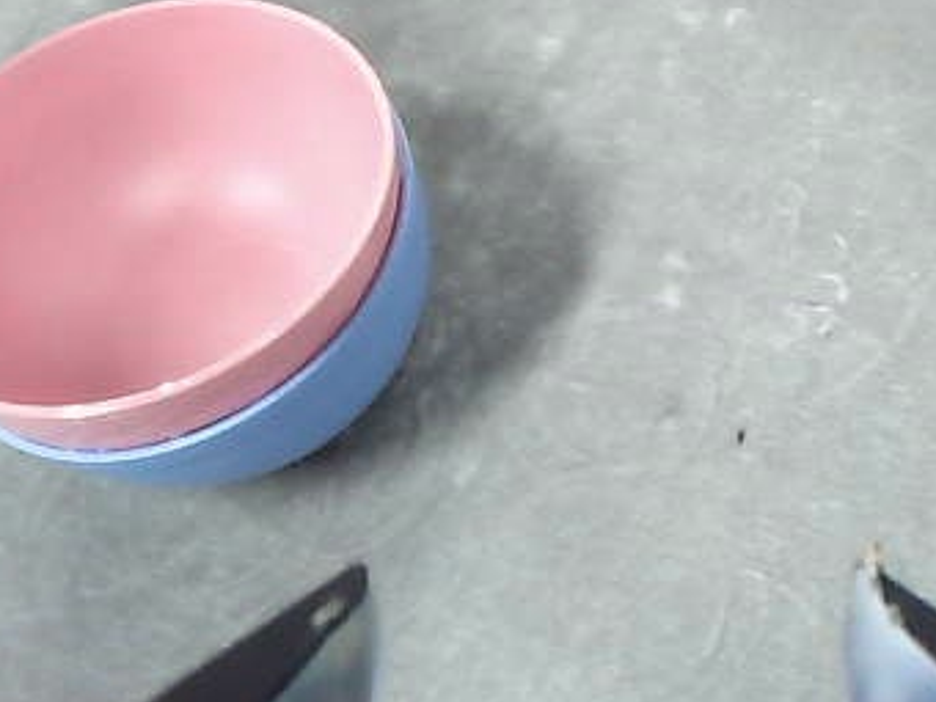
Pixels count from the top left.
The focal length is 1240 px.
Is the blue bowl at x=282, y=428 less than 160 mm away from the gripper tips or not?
Nope.
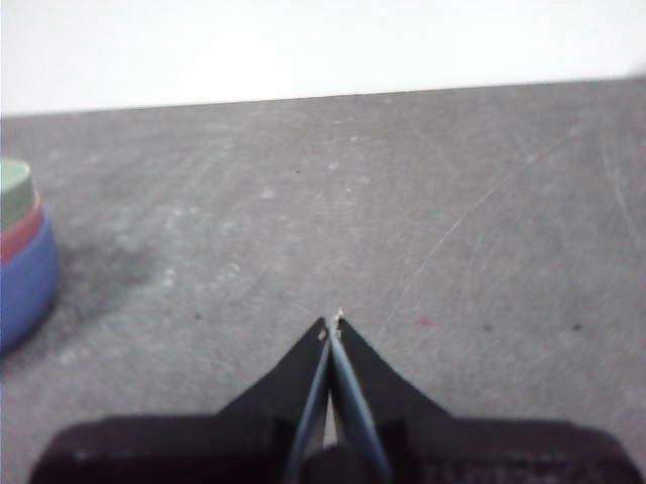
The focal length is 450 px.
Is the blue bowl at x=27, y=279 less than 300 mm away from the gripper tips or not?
Yep.
